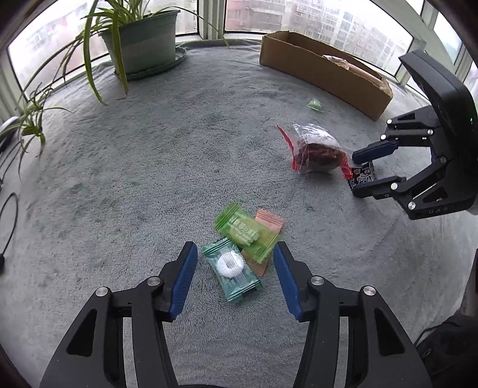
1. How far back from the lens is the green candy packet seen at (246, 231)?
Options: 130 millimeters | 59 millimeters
130 millimeters
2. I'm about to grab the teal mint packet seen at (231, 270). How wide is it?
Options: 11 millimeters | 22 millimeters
22 millimeters
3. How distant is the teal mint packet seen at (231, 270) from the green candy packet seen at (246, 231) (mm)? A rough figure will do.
30 millimeters.
